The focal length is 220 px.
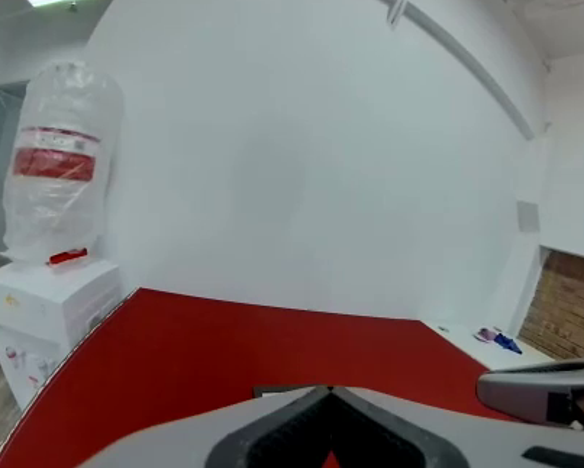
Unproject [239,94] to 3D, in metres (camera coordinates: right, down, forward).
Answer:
(-0.171, -0.442, 0.669)

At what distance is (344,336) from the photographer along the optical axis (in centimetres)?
61.9

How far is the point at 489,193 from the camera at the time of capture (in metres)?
0.919

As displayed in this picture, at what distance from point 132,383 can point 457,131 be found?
54.64 inches

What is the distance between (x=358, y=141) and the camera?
75.6 centimetres

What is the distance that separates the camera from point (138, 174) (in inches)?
24.91

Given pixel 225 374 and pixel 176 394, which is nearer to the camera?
pixel 176 394

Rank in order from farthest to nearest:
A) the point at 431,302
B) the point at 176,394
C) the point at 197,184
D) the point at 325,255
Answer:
1. the point at 431,302
2. the point at 325,255
3. the point at 197,184
4. the point at 176,394

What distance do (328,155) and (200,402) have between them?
29.78 inches

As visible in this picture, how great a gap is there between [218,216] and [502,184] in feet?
4.774

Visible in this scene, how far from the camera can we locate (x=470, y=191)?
888mm

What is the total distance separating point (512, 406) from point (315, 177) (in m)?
0.738

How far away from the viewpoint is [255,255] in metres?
0.727

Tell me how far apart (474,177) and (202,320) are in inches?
51.55

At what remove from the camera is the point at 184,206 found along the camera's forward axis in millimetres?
671

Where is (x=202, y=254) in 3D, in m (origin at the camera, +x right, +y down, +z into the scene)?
(-0.288, 0.058, 0.693)

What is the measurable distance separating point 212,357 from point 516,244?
1786 millimetres

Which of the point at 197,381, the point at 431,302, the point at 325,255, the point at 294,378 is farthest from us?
the point at 431,302

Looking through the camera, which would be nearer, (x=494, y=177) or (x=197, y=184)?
(x=197, y=184)

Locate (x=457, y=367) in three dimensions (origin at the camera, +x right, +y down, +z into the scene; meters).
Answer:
(0.539, 0.421, 0.502)

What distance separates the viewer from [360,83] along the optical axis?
73.5 cm

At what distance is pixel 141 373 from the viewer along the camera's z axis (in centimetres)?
31.6
